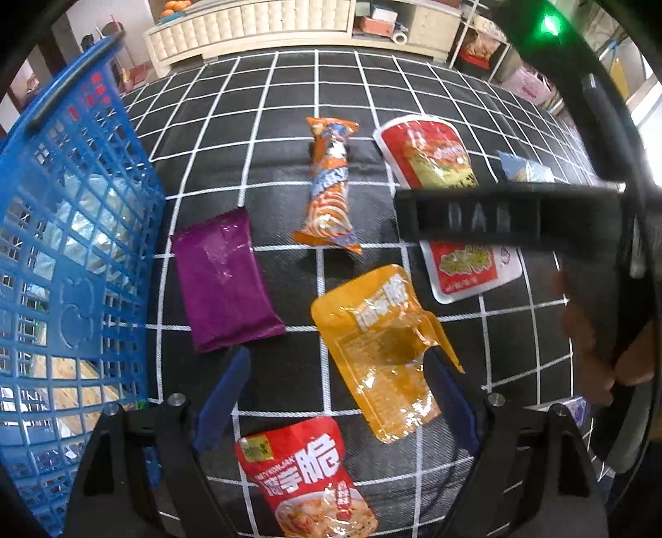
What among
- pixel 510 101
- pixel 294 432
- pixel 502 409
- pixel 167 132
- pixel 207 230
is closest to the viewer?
pixel 502 409

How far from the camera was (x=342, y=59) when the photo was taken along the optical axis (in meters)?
0.21

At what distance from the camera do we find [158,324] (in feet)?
0.39

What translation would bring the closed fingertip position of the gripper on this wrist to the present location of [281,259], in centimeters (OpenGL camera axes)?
(-2.9, 4.5, -0.4)

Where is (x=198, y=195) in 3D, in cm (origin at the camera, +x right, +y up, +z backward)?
(-9.0, 5.4, -14.4)

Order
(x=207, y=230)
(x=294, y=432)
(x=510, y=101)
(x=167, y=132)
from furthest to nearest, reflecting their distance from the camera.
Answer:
(x=510, y=101), (x=167, y=132), (x=207, y=230), (x=294, y=432)

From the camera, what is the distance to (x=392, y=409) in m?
0.11

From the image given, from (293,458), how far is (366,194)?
0.15 meters

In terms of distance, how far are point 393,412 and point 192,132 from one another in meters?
0.25

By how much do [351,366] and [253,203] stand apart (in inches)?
4.25

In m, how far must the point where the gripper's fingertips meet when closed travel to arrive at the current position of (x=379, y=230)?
0.07

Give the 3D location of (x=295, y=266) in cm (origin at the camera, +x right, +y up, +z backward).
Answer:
(-2.1, 0.6, -13.4)

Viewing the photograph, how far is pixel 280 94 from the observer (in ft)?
0.59

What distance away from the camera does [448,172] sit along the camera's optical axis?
0.14 meters

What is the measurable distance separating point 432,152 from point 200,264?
16.0 cm

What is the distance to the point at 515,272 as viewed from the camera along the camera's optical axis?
0.461ft

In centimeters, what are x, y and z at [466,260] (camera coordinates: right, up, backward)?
(8.0, 1.1, -14.0)

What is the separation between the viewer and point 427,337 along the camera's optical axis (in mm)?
124

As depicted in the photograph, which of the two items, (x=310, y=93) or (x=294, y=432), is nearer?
(x=294, y=432)

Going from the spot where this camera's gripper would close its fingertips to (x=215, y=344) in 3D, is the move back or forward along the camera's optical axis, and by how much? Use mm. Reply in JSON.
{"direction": "back", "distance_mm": 18}

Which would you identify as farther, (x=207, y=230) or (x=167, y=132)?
(x=167, y=132)

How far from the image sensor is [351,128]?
0.14m

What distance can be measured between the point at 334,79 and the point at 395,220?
0.566 ft

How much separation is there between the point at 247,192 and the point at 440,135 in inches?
5.46

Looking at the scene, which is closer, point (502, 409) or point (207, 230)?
point (502, 409)

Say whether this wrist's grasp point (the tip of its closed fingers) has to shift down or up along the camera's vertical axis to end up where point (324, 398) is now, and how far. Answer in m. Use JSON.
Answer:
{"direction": "down", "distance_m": 0.024}

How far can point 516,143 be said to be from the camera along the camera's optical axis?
191 mm
